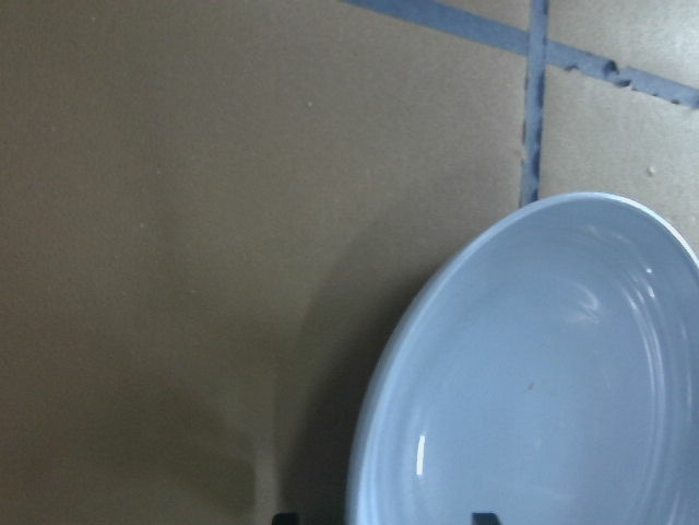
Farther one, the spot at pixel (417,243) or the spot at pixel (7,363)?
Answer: spot at pixel (417,243)
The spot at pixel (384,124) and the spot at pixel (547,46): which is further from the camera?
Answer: spot at pixel (547,46)
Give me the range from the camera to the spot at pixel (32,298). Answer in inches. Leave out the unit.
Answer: 5.0
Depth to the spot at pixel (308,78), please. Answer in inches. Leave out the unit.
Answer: 6.3
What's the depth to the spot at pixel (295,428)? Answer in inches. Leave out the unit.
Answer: 6.3
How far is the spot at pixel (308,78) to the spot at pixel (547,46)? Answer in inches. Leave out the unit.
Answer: 4.3
